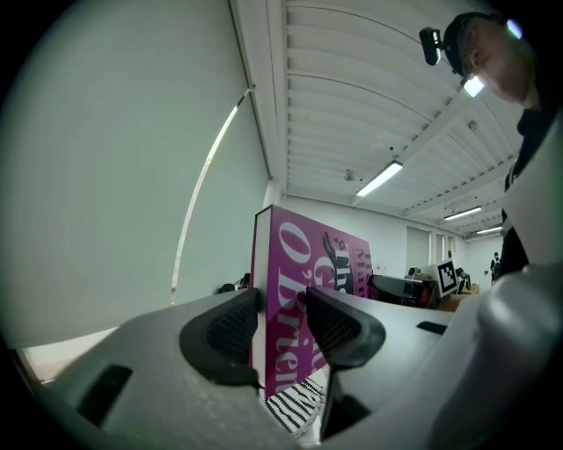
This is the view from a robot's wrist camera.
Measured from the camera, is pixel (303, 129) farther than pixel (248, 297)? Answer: Yes.
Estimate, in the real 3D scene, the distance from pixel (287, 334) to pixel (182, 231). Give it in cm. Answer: About 76.9 cm.
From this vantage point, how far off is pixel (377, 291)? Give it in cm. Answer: About 18.6 cm.
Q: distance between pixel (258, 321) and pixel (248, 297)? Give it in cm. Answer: About 2.7 cm.
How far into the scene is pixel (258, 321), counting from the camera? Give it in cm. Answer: About 8.7 cm.
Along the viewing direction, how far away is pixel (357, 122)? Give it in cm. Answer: About 132.7 cm.
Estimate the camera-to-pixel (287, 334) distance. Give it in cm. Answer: About 8.7 cm.
